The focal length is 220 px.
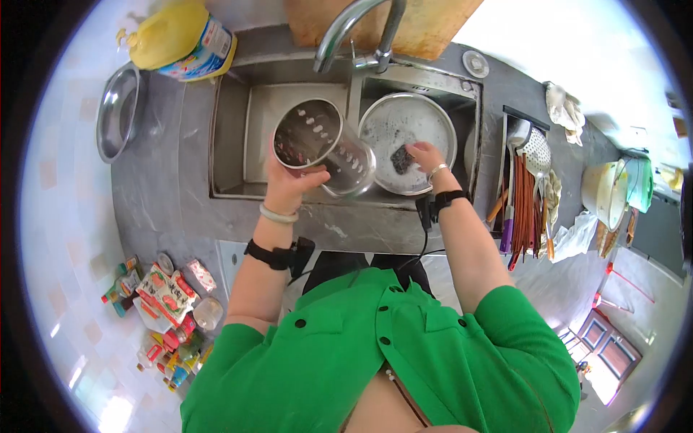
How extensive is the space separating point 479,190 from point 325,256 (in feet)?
1.628

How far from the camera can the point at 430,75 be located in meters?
0.469

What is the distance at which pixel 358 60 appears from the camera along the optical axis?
0.392 meters

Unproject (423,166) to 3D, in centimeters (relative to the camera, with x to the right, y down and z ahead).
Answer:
(14.4, -11.9, 48.2)

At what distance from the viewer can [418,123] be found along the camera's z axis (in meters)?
0.601

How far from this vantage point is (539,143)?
0.424 meters

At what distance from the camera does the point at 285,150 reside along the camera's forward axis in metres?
0.296

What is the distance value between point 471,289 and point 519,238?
34.2cm

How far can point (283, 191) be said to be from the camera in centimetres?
29.2

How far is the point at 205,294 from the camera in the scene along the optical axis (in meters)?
0.594

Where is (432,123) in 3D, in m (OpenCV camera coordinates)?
(0.218, -0.288, 0.599)

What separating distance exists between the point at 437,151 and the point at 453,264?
0.253m

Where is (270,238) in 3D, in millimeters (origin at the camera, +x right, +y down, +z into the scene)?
(-137, 29, 318)

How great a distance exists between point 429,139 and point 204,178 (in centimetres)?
65.3

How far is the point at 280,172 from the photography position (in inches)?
11.23

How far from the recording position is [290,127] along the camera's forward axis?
29.3cm
